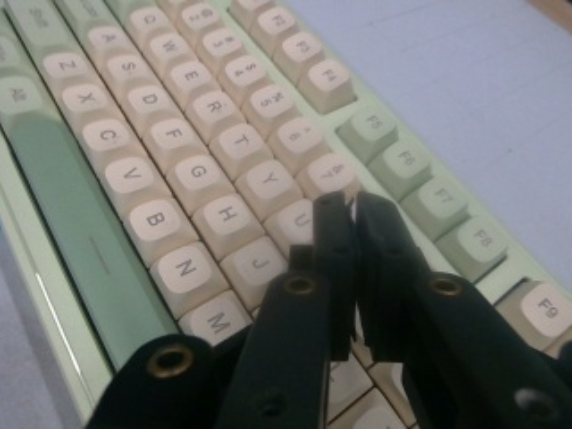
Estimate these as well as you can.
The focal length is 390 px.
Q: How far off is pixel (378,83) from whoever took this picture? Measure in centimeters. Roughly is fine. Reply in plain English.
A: The depth of pixel (378,83) is 21 cm.
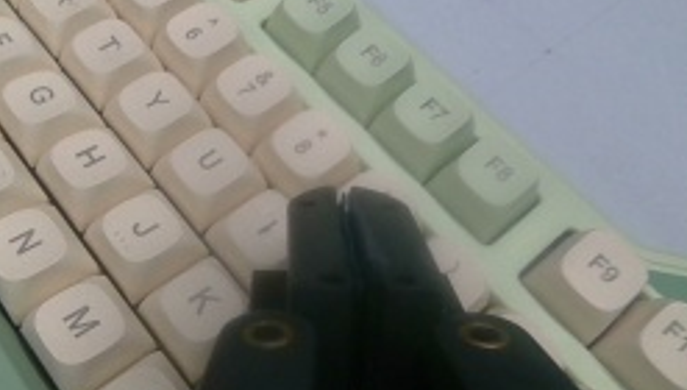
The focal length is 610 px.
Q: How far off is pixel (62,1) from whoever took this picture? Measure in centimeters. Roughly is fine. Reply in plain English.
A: The depth of pixel (62,1) is 13 cm.
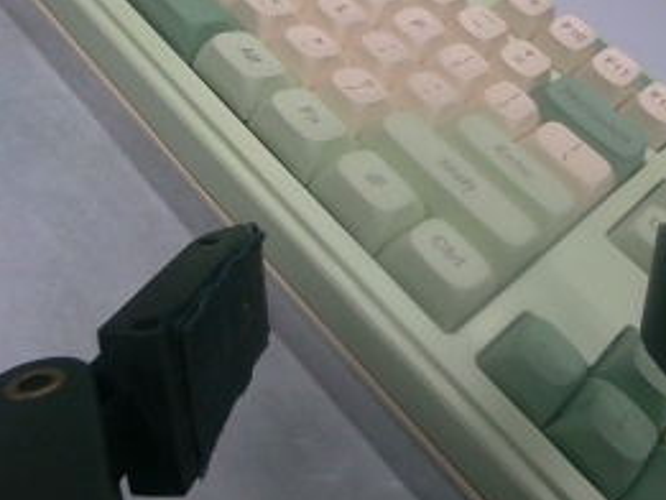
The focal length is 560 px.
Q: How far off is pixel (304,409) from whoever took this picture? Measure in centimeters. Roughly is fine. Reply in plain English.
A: The depth of pixel (304,409) is 12 cm.
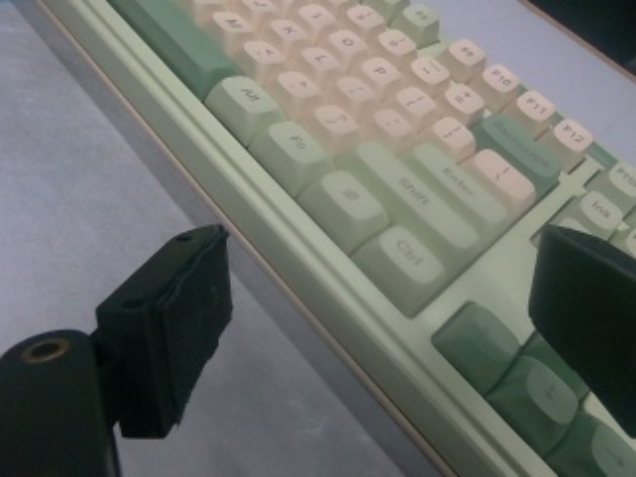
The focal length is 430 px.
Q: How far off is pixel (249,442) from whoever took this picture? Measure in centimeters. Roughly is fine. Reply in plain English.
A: The depth of pixel (249,442) is 10 cm.
